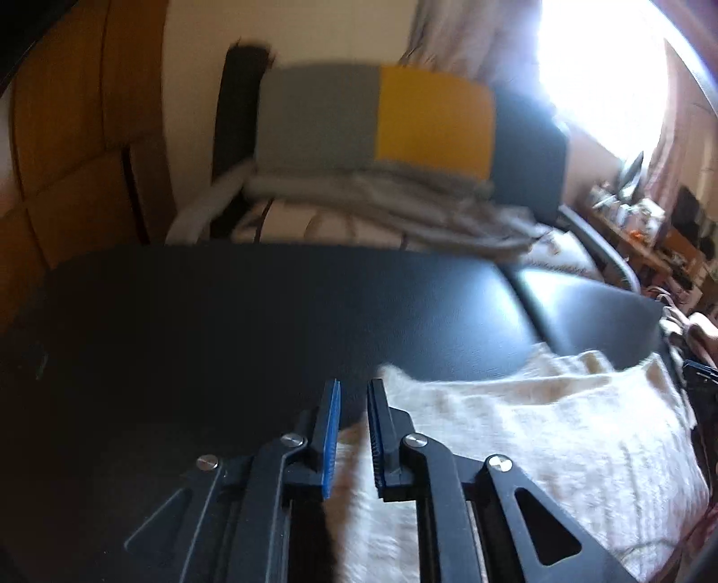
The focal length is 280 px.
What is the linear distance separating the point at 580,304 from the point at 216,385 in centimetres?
49.3

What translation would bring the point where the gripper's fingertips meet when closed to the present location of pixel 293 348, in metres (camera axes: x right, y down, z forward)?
(-0.052, -0.002, 0.109)

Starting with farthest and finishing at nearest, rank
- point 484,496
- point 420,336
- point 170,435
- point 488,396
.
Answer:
point 420,336 > point 488,396 > point 170,435 > point 484,496

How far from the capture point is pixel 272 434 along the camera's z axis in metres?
0.182

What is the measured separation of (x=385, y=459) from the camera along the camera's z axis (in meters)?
0.073

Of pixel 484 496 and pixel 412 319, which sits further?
pixel 412 319

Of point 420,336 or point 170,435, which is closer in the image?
point 170,435

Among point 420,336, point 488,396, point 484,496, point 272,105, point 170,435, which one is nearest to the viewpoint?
point 484,496

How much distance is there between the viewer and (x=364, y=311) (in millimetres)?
277

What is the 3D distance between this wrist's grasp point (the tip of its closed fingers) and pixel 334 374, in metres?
0.095

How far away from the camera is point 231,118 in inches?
25.61

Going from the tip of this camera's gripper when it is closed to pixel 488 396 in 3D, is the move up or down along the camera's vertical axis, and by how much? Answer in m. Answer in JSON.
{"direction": "down", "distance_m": 0.038}

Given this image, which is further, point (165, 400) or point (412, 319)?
point (412, 319)

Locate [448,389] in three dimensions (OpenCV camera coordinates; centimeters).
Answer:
(8.1, 6.6, 21.6)

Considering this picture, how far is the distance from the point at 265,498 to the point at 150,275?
0.371m

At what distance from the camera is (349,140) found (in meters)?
0.677

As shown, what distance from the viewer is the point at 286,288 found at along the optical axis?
29.4 centimetres

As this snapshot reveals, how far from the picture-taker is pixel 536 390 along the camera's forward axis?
0.696 feet

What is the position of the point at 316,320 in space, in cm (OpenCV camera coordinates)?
(-3.5, 0.8, 26.4)

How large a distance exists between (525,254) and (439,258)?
1.354 ft

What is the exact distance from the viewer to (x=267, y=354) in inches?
9.14

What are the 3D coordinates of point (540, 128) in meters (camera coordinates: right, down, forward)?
(0.657, -0.644, 0.632)

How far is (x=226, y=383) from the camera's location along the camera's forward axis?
0.209 m

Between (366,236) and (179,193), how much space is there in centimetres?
98.2

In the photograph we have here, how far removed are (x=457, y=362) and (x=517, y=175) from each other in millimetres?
826

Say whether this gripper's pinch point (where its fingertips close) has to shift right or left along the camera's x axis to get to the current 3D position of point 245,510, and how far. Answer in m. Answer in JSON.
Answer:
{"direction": "left", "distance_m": 0.025}

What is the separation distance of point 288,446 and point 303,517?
0.377 ft
